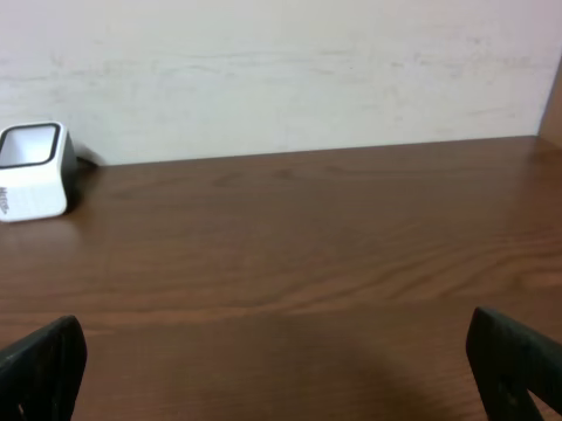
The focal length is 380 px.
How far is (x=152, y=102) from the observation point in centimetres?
55.0

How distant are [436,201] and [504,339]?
16.86 inches

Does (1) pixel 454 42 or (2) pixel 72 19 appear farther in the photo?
(1) pixel 454 42

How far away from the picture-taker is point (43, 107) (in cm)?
53.2

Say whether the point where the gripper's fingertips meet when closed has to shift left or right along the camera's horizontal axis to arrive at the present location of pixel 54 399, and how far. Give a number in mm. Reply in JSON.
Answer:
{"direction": "left", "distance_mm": 46}

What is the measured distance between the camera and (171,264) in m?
0.379

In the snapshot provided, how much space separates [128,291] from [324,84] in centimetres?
40.5

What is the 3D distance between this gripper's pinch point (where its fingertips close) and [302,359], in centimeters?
20.3

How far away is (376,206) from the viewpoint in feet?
1.549

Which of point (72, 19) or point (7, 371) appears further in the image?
point (72, 19)

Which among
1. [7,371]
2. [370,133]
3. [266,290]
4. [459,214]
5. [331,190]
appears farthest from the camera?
[370,133]

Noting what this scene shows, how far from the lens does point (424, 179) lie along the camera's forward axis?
0.533 metres

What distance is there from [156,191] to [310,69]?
284 mm

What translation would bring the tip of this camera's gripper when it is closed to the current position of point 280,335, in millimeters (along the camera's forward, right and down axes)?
(207, 3, 64)

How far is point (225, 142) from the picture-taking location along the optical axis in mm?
597

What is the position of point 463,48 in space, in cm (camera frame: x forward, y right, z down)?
(57.2, 27.2, -24.3)

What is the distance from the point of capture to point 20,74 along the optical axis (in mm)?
506

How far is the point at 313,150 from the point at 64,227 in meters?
0.379

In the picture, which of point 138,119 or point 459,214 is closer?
point 459,214

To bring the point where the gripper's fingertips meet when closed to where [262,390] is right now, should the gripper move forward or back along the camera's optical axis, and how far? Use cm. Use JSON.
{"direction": "forward", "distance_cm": 16.6}

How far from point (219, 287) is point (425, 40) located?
1.530 feet

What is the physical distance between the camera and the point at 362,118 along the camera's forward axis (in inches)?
23.95

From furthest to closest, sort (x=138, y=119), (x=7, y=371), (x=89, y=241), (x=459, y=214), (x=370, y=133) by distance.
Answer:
(x=370, y=133), (x=138, y=119), (x=459, y=214), (x=89, y=241), (x=7, y=371)

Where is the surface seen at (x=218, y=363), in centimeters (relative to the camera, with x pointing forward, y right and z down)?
(28.0, -4.7, 11.3)

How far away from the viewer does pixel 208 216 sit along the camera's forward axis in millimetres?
457

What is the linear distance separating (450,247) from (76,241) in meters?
0.404

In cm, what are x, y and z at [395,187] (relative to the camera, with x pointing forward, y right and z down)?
(51.4, 15.3, -3.1)
